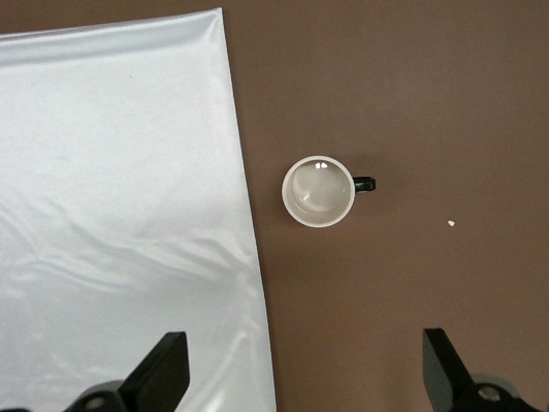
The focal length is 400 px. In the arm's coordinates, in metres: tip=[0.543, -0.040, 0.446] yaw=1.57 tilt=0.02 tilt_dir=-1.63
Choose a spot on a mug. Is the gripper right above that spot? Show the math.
Mug: at (320, 191)
Going straight down, the gripper lands at: (329, 196)
Error right in the image ≈ -0.013 m
Error up in the image ≈ 0.007 m
Image right, in the arm's axes = (cos(yaw), sin(yaw)) = (cos(1.57), sin(1.57)) = (0.001, 1.000)
Image up, in the arm's axes = (-sin(yaw), cos(yaw)) = (-1.000, 0.001)
Move = error right × image right + error up × image up = -0.013 × (0.001, 1.000) + 0.007 × (-1.000, 0.001) = (-0.007, -0.013) m
Target = tip + move = (0.543, -0.040) + (-0.007, -0.013) = (0.536, -0.053) m
Length of the move = √((-0.007)² + (-0.013)²) = 0.015 m
Lined up (within 0.02 m)? 0.015 < 0.02, so yes
